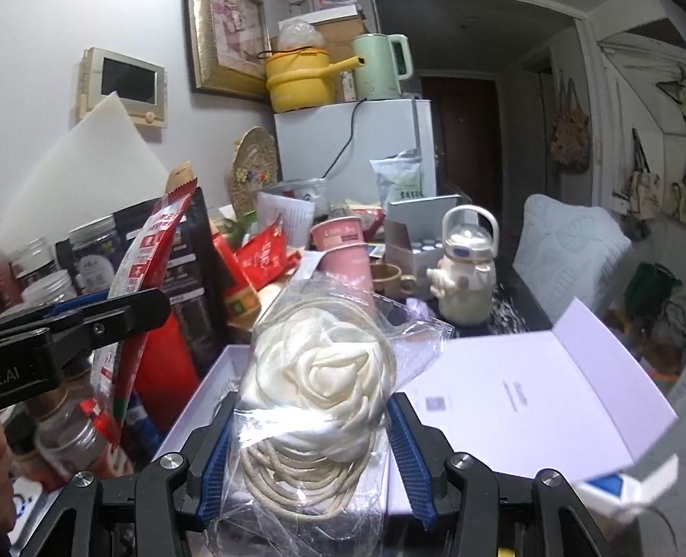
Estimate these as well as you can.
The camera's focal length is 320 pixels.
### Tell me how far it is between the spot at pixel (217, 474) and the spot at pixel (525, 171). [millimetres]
3618

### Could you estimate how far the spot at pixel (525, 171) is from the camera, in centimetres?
284.1

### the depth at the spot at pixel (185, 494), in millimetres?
58

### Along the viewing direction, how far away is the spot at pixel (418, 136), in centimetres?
91.2

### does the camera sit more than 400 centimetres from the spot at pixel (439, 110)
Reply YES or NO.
NO

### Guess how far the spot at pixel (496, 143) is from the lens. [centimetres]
319.5

